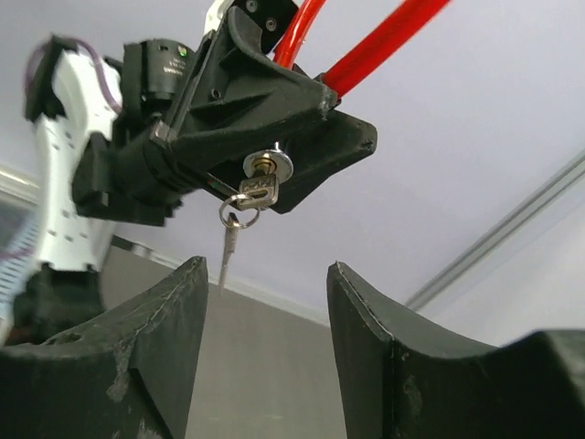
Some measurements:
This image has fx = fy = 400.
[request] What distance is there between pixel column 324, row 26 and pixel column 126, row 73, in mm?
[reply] 392
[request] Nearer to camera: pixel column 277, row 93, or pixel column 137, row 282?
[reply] pixel column 277, row 93
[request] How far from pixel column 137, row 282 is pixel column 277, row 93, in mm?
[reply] 587
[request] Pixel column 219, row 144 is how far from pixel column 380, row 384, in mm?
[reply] 131
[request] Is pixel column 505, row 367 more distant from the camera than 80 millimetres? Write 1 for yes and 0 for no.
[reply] 0
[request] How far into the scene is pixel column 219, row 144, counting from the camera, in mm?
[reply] 176
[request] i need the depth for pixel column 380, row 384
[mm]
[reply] 74
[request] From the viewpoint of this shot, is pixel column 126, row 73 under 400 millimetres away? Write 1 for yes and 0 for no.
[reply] 1
